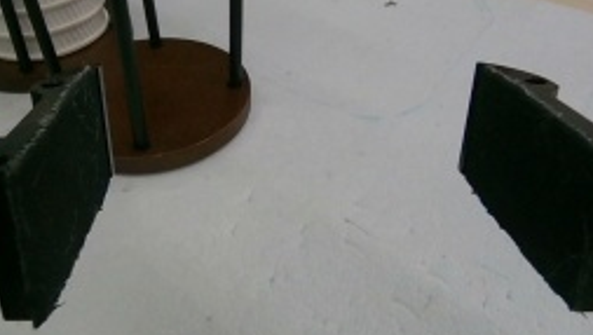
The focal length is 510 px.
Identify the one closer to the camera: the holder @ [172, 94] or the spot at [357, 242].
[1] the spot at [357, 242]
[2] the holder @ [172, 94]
1

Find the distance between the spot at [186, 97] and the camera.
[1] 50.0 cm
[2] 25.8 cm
2

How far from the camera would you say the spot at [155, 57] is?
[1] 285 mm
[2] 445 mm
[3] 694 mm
1

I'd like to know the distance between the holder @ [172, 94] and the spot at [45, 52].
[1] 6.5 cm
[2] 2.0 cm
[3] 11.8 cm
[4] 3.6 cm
1

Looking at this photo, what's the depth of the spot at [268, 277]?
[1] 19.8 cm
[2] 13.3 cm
1

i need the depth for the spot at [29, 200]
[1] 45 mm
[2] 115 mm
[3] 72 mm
3

